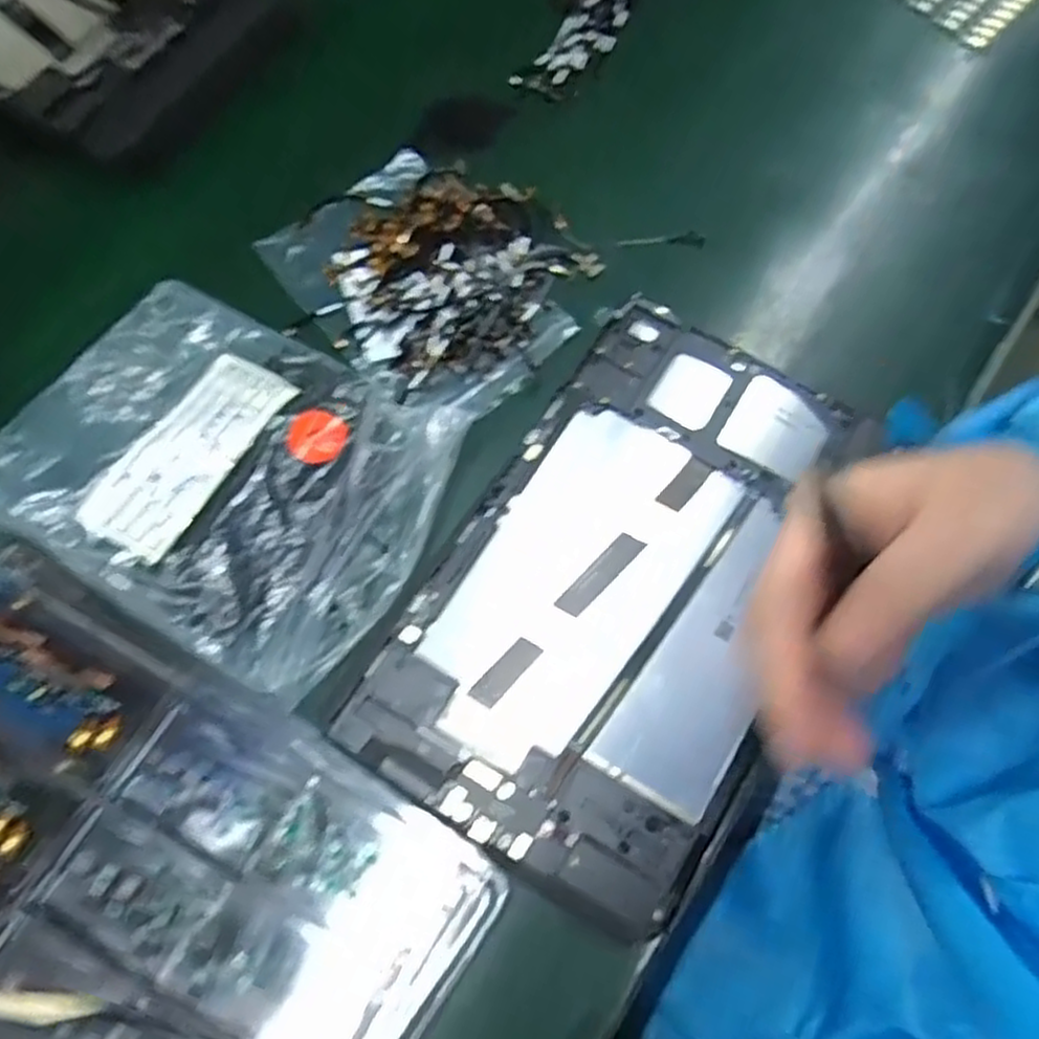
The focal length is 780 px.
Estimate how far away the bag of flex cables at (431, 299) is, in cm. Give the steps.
Opposite edges: (329, 201), (518, 390)
True size ≈ 13.7 cm
Size in pixels = √((518 - 329)² + (390 - 201)²) = 267 px
Distance from the camera = focal length × true size / size in pixels = 780 × 13.7 / 267 = 40.0 cm
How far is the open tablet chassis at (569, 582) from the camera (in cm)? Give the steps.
Opposite edges: (783, 375), (483, 850)
True size ≈ 23.9 cm
Size in pixels = √((783 - 483)² + (850 - 375)²) = 562 px
Distance from the camera = focal length × true size / size in pixels = 780 × 23.9 / 562 = 33.2 cm
